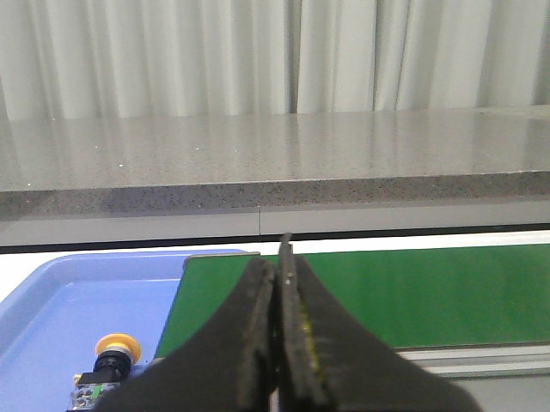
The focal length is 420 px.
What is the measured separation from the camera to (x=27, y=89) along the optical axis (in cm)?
114.6

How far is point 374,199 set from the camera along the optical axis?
0.61 meters

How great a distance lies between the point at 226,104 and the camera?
1212mm

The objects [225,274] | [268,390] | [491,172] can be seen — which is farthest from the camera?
[491,172]

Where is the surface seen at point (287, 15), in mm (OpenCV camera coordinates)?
(32, -462, 1138)

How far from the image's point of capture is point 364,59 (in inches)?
46.12

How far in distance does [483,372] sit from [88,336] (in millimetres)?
364

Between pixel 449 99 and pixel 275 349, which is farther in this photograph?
pixel 449 99

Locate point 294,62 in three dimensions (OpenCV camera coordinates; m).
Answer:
(0.052, -0.352, 1.189)

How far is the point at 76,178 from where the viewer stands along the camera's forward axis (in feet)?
2.10

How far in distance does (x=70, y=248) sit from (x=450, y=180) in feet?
1.84

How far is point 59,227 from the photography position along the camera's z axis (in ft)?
2.01

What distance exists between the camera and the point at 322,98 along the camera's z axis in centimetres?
121.9

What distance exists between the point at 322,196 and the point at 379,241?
0.11 m

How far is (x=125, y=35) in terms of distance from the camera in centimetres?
113.7

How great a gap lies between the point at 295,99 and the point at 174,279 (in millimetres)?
811

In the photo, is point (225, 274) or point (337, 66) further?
point (337, 66)

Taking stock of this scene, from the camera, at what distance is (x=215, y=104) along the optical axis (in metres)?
1.23

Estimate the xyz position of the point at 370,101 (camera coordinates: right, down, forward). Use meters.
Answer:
(0.276, -0.247, 1.225)

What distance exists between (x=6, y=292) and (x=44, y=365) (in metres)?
0.17

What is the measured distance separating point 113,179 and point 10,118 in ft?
2.39

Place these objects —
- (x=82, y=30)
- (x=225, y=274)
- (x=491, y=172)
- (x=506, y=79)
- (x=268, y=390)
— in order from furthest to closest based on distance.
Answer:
(x=506, y=79) → (x=82, y=30) → (x=491, y=172) → (x=225, y=274) → (x=268, y=390)

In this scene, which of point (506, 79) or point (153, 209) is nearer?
point (153, 209)
